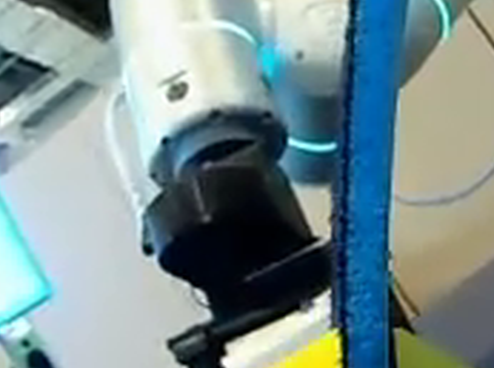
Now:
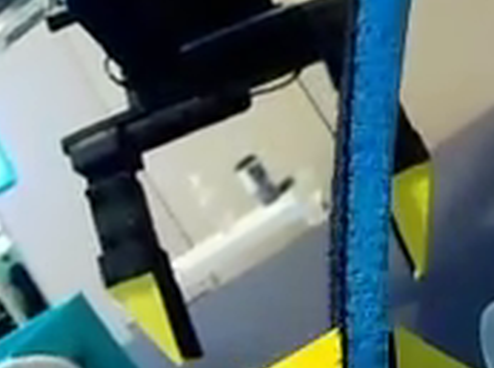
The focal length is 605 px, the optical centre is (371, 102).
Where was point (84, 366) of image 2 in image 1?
out of view
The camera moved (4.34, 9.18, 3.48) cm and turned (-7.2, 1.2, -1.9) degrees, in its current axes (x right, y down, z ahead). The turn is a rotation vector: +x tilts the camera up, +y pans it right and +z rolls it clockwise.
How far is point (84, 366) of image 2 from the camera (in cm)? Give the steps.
In image 1: out of view, so can't triangulate
Depth ≈ 53.5 cm
